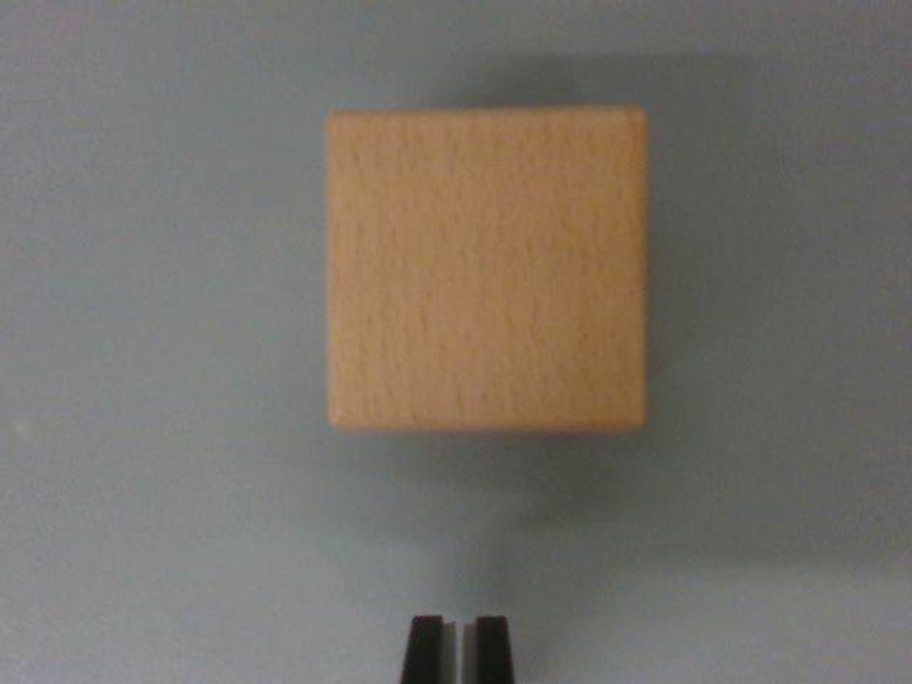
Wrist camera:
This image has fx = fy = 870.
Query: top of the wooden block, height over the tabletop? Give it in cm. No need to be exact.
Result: 4 cm
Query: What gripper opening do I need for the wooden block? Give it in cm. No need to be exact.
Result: 4 cm
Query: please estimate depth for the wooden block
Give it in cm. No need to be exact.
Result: 12 cm
